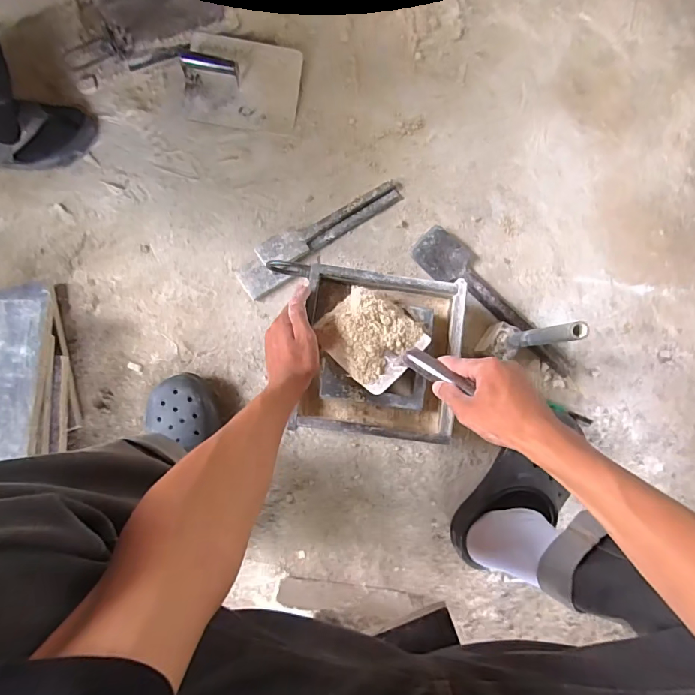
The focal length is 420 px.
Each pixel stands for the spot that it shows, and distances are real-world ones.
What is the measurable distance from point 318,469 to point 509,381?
0.401 metres

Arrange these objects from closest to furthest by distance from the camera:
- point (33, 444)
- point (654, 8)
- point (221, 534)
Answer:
point (221, 534), point (33, 444), point (654, 8)

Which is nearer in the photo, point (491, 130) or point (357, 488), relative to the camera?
point (357, 488)

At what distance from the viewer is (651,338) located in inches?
29.04

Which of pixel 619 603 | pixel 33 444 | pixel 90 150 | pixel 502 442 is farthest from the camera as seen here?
pixel 90 150

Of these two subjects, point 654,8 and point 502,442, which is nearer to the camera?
point 502,442

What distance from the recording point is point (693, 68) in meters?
0.832

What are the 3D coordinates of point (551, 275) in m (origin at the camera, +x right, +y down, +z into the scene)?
(0.362, -0.129, 0.747)

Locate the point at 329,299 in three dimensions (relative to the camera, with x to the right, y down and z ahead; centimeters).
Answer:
(-2.6, -7.1, 62.6)

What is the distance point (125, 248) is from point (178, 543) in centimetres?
64.0

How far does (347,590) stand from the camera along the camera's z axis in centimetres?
62.6

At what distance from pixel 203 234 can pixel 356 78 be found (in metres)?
0.429

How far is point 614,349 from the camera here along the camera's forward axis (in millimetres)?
733

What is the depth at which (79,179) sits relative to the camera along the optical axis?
774 millimetres

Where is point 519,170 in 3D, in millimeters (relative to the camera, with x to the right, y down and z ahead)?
(321, -329, 784)

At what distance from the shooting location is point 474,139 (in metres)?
0.801

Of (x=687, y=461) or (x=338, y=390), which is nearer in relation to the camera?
(x=338, y=390)

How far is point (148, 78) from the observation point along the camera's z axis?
81.6 cm

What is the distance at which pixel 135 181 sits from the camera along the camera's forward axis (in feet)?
2.545

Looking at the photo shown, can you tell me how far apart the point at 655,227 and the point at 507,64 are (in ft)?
1.384

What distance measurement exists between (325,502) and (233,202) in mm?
554

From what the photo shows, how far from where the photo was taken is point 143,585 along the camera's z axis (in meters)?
0.227

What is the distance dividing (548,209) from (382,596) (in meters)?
0.708
